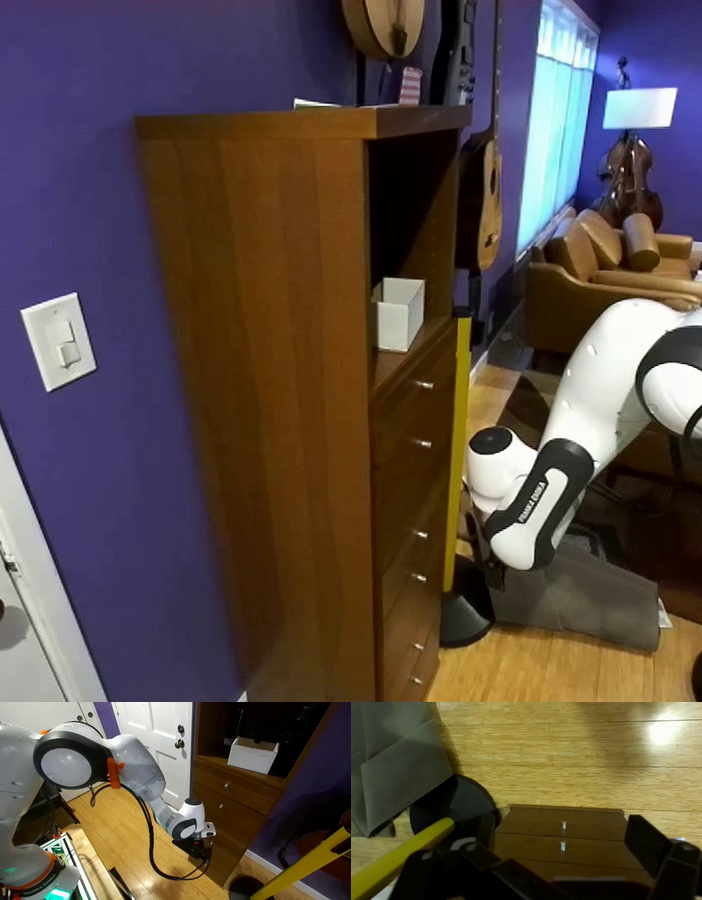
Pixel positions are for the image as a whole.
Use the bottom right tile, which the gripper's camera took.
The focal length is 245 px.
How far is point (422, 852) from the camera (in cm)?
10.6
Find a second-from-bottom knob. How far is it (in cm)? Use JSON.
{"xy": [563, 846], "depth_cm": 52.1}
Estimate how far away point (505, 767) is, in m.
0.846
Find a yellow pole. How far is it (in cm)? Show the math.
Position in the image: (388, 862)
Endpoints: (372, 863), (386, 885)
Apparent size = √((386 − 372)² + (885 − 863)²) = 26 px
Real size ≈ 6.0 cm
Depth = focal length × real size / apparent size = 245 × 6.0 / 26 = 56.5 cm
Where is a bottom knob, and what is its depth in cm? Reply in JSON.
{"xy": [564, 824], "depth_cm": 63.9}
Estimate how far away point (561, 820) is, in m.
0.695
